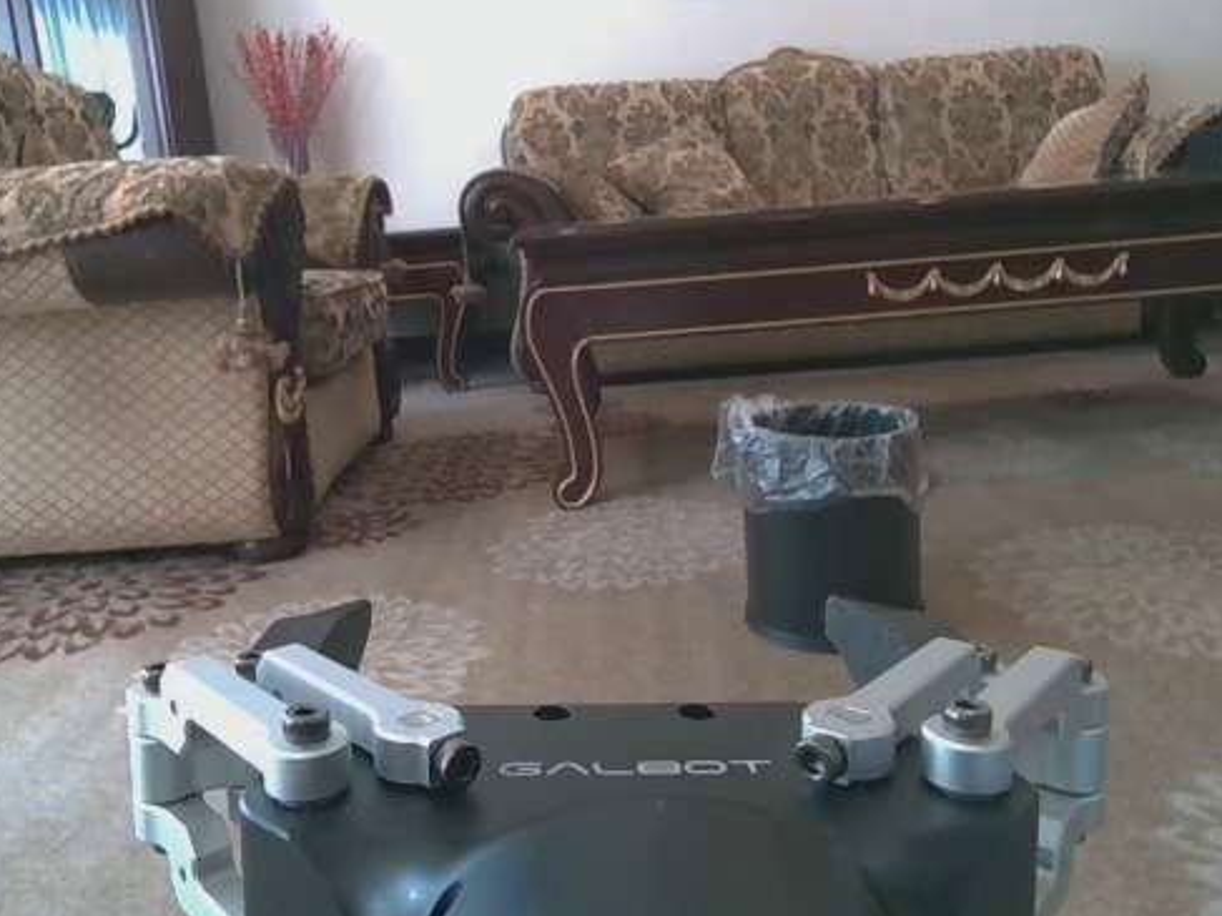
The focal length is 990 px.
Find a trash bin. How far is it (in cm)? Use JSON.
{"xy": [829, 478], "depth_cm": 111.0}
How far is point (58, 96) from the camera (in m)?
2.204
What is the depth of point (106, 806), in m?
0.984
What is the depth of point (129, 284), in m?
1.466
